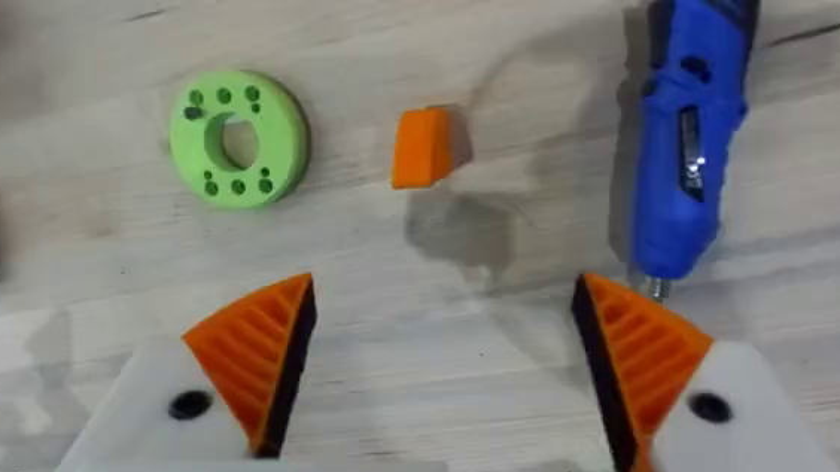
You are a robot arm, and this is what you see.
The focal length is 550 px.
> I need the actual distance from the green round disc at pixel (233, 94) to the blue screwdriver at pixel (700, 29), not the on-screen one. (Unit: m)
Just about 0.270 m.
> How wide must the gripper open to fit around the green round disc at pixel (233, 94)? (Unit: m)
Maybe 0.091 m.
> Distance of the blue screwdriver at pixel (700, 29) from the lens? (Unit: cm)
It's about 27.8 cm away.
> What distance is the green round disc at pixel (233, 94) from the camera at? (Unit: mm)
341 mm, roughly.
